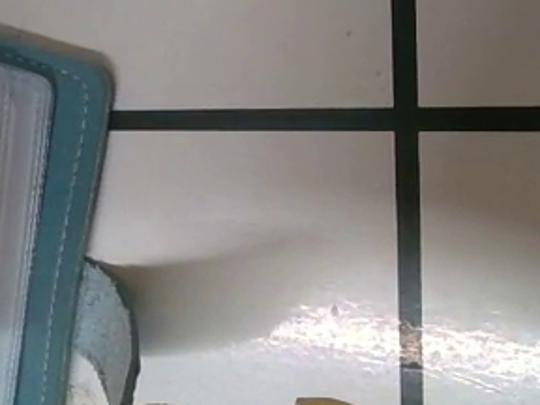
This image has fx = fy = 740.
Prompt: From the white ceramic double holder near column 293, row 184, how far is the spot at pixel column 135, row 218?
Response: I can't answer that: there isn't a white ceramic double holder in the photo.

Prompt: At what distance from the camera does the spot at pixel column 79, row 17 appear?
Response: Somewhere near 140 millimeters.

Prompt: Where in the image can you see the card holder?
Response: column 77, row 237

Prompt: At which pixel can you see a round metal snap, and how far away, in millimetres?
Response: I don't see a round metal snap.

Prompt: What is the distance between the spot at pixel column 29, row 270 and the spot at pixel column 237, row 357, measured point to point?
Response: Just about 47 millimeters.

